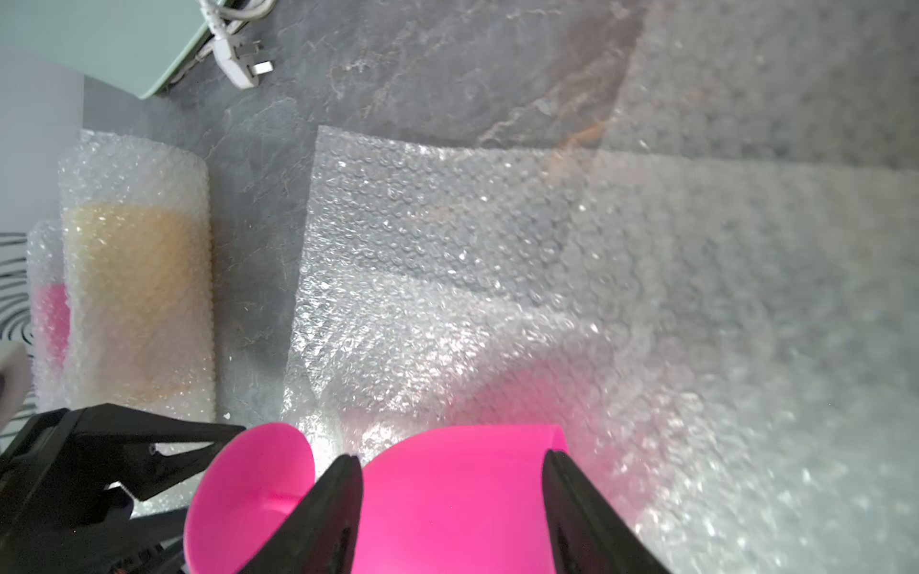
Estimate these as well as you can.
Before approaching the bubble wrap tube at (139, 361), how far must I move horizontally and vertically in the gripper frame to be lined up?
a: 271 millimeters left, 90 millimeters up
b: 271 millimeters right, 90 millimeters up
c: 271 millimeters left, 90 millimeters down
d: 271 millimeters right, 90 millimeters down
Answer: c
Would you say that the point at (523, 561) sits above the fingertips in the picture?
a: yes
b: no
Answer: b
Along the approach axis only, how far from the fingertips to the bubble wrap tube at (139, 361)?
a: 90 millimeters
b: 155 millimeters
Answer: b
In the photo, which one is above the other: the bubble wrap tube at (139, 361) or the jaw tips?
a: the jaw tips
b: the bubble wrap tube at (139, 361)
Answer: b
